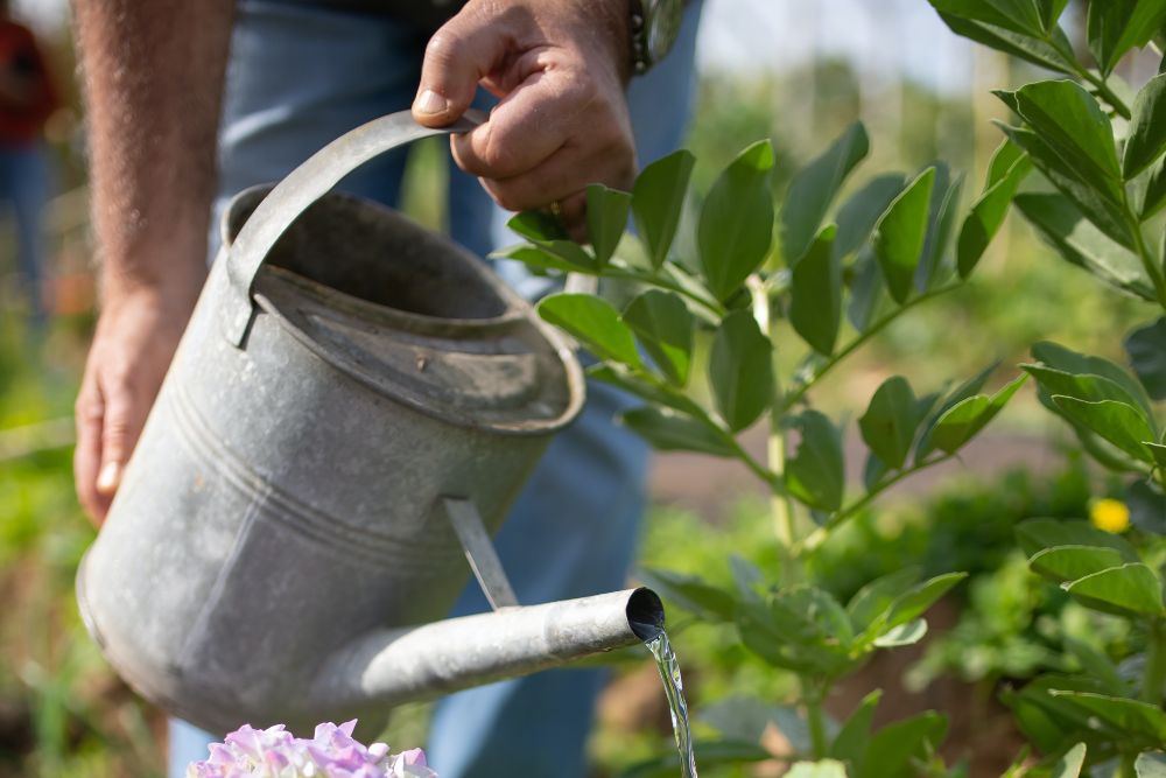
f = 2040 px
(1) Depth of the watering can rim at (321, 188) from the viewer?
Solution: 1074 millimeters
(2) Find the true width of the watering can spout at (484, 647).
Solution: 34 millimeters
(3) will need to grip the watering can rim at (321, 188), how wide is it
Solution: 209 millimeters
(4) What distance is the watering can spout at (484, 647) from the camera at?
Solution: 1061 millimeters
